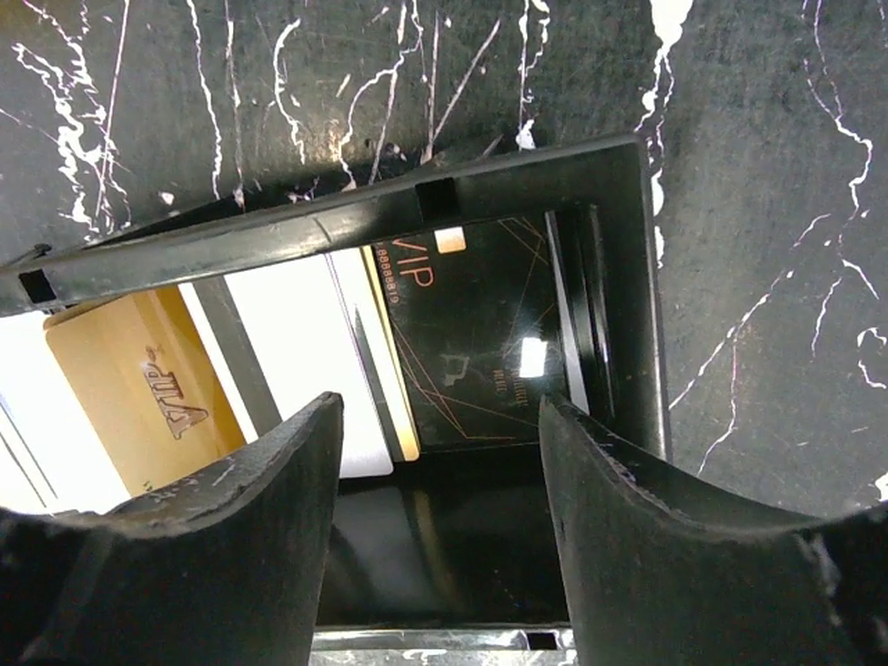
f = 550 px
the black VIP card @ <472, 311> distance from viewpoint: 0.185 metres
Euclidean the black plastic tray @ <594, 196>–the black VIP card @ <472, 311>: 0.093 metres
